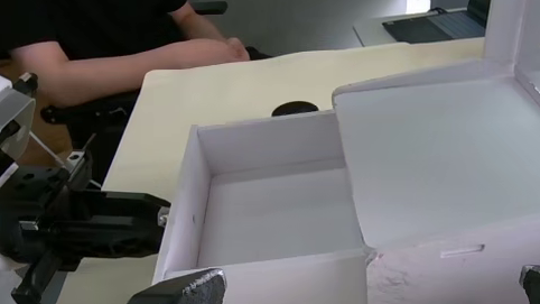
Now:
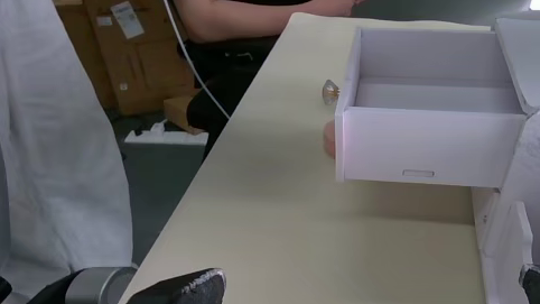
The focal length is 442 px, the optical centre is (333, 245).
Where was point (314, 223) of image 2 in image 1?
out of view
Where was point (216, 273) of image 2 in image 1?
on the gripper
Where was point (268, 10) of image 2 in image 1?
[128, 61]
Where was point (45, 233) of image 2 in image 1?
out of view
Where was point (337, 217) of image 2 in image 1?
out of view
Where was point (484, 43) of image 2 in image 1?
[326, 126]
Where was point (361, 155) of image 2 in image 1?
out of view
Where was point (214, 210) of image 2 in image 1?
out of view
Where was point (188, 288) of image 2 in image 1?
on the gripper
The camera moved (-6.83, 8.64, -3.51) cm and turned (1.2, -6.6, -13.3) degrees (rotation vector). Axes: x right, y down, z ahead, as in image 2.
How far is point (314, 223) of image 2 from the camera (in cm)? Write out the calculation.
Same point in image 1: out of view, so can't triangulate
Estimated depth ≈ 34.5 cm
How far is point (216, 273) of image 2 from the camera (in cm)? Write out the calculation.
Same point in image 1: it moves with the camera, so can't triangulate
Estimated depth ≈ 9.0 cm
